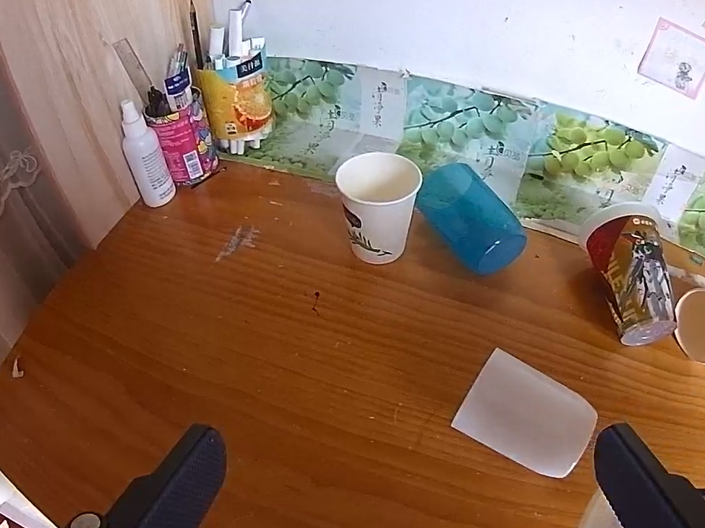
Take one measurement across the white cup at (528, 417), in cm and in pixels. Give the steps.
Actual size ≈ 6.2 cm
Opposite edges: (506, 457), (551, 378)
Size in the image = √((551 - 506)² + (457 - 378)²) = 91 px
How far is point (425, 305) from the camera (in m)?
0.39
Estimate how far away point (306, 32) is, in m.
0.45
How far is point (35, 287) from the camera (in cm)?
41.2
